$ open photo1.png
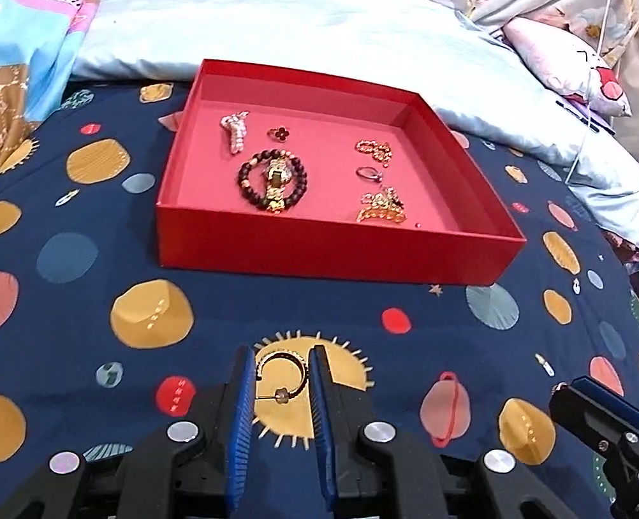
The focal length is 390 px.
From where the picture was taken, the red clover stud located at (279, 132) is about 13.7 inches away.
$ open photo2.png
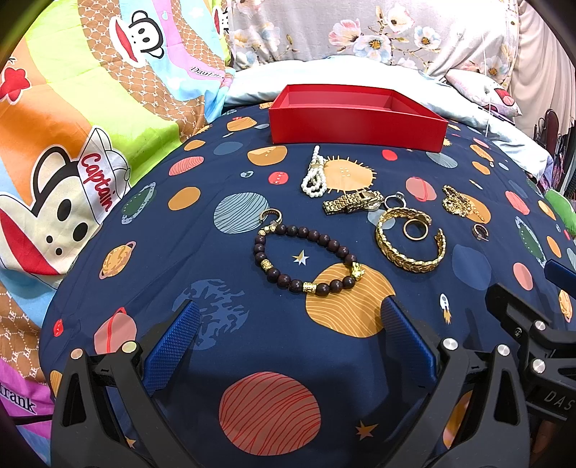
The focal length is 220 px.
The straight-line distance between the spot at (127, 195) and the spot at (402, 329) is 12.3 inches.
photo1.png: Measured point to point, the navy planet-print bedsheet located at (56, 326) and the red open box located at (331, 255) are 6.4 inches apart.
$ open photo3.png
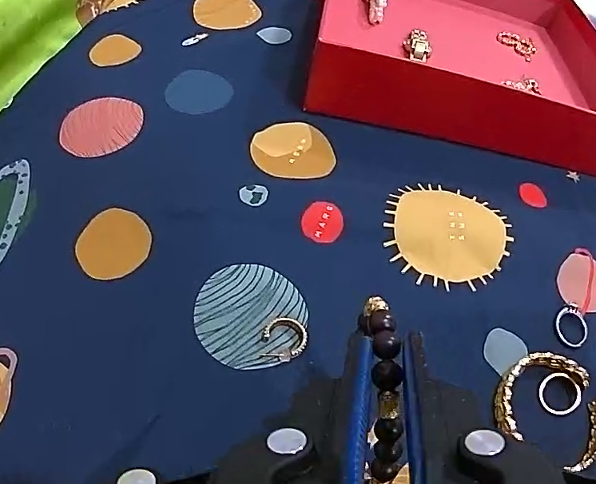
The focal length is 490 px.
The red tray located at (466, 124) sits 10.7 inches from the camera.
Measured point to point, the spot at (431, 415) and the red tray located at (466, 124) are 8.8 inches apart.
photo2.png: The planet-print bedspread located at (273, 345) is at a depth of 4.1 inches.
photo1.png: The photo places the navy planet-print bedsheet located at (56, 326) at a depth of 6.9 inches.
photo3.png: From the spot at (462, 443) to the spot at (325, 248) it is 6.1 inches.
